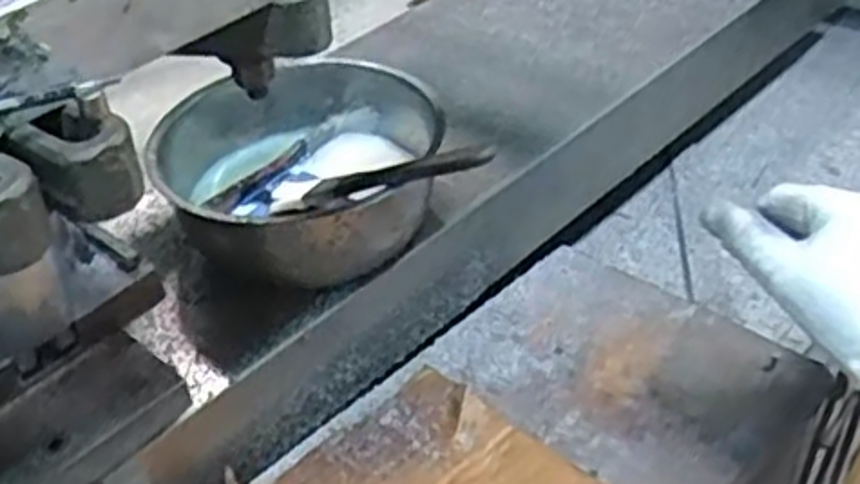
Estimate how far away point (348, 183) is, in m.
0.607
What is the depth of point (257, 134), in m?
0.628
